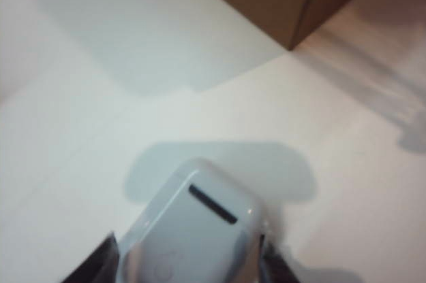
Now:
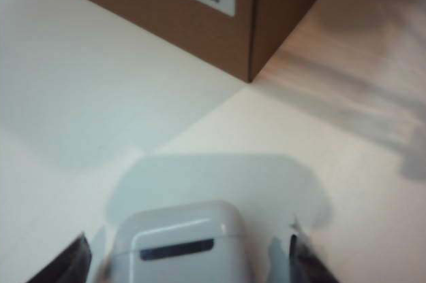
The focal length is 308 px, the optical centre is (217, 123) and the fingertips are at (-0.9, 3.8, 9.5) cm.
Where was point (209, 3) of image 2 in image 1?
out of view
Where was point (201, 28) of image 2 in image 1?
out of view
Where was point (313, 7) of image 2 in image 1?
out of view
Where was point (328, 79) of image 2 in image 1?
[357, 60]
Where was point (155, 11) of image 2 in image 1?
out of view
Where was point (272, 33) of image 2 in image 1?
[319, 11]
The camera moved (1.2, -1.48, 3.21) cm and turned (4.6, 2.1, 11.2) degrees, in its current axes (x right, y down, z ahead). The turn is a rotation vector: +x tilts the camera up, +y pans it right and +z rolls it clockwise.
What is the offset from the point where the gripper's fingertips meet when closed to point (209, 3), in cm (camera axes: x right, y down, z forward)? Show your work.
Match in image 1: out of view, so can't triangulate
Estimated depth ≈ 12.2 cm
Right of the camera = (x - centre x) * depth / focal length = (209 - 217) * 12.2 / 308 = -0.3 cm
Down from the camera = (y - centre y) * depth / focal length = (3 - 123) * 12.2 / 308 = -4.8 cm
From the fingertips = (right, down, depth) - fingertips = (-0.3, -4.8, 12.2) - (-0.9, 3.8, 9.5) = (0.6, -8.6, 2.7) cm
Would closing now pinch that exact spot? no
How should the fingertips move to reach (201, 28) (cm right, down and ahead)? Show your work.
Match in image 1: out of view, so can't triangulate
Estimated depth ≈ 13.8 cm
Right of the camera = (x - centre x) * depth / focal length = (201 - 217) * 13.8 / 308 = -0.7 cm
Down from the camera = (y - centre y) * depth / focal length = (28 - 123) * 13.8 / 308 = -4.3 cm
From the fingertips = (right, down, depth) - fingertips = (-0.7, -4.3, 13.8) - (-0.9, 3.8, 9.5) = (0.2, -8.1, 4.3) cm
Would closing now pinch that exact spot? no
